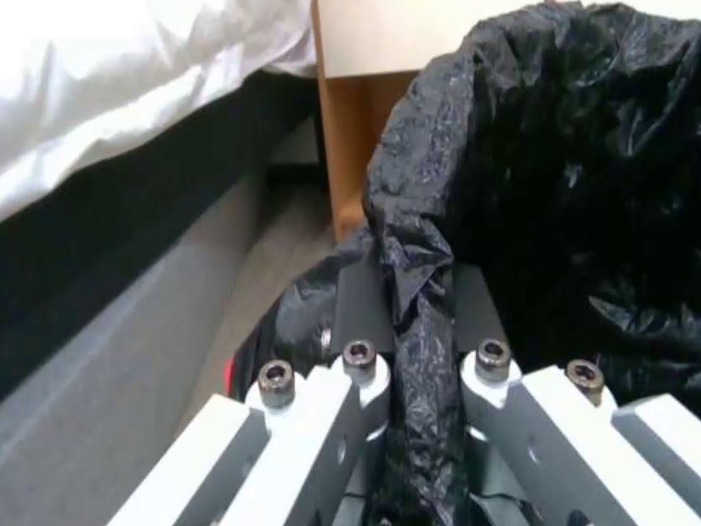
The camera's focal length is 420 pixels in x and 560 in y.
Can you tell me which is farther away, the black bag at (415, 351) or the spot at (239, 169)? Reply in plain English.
My answer is the spot at (239, 169).
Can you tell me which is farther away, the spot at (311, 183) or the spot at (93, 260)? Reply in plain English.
My answer is the spot at (311, 183).
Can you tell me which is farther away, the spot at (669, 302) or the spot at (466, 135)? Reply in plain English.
My answer is the spot at (669, 302).
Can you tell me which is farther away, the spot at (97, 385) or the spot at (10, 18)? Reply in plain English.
My answer is the spot at (97, 385).
